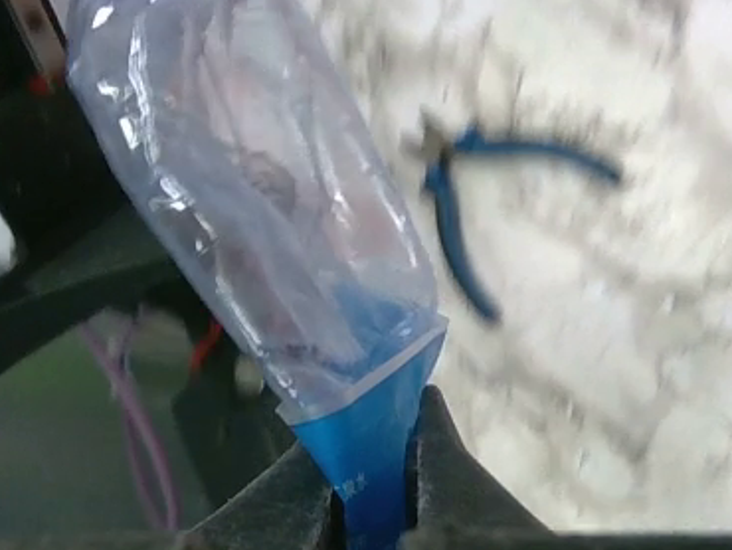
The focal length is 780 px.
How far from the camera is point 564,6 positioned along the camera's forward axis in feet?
1.631

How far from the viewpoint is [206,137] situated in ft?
0.339

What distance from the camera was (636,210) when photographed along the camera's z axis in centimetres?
42.7

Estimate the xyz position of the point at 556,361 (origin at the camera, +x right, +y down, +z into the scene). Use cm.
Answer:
(10.7, 4.8, 42.8)

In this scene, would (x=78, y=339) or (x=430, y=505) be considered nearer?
(x=430, y=505)

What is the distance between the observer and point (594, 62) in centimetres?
47.2

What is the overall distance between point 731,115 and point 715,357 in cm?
13.5

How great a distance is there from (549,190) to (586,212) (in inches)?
1.16

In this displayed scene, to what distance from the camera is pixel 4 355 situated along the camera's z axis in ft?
0.732

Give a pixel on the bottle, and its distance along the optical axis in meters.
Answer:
(240, 196), 0.103 meters

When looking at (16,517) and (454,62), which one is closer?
(454,62)

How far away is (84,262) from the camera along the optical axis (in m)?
0.220

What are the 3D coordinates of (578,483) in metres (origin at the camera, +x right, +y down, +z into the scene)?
(0.112, 0.110, 0.399)

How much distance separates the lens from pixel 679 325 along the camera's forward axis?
394 millimetres

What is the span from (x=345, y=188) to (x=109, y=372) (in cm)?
57.5

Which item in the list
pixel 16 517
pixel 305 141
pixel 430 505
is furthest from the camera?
pixel 16 517

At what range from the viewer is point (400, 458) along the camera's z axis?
0.108m

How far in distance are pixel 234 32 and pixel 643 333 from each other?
0.344 metres
